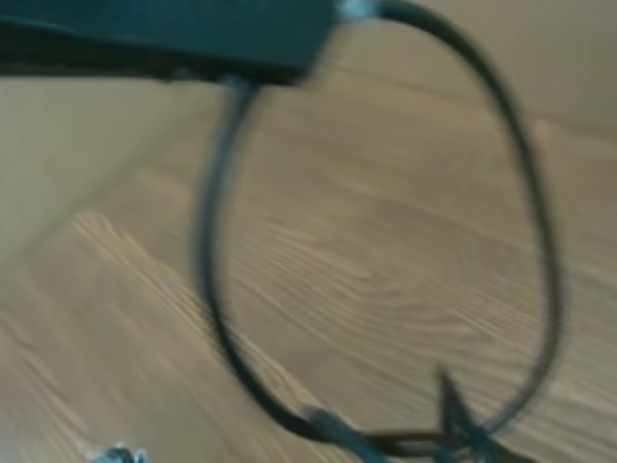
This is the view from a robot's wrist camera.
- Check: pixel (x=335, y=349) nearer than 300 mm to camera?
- no
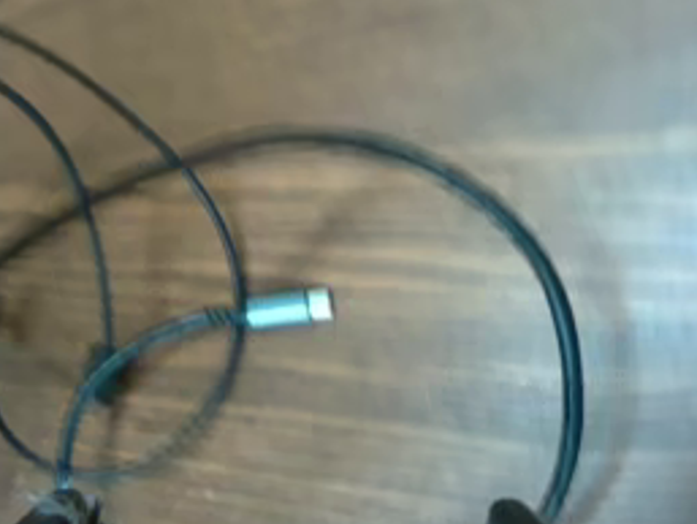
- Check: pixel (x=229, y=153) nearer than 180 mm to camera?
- no
